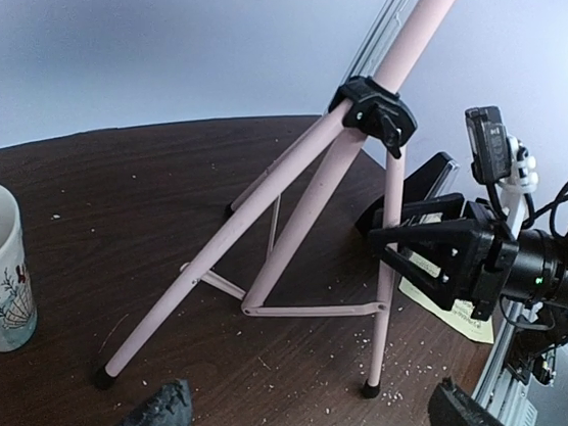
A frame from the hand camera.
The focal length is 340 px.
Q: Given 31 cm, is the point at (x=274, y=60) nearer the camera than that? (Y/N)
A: N.
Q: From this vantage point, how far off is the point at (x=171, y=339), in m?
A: 0.329
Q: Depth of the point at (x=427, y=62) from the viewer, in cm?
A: 76.6
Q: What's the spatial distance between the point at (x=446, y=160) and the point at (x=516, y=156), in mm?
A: 302
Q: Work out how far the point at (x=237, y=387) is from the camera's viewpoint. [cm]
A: 31.7
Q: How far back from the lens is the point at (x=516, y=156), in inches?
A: 7.8
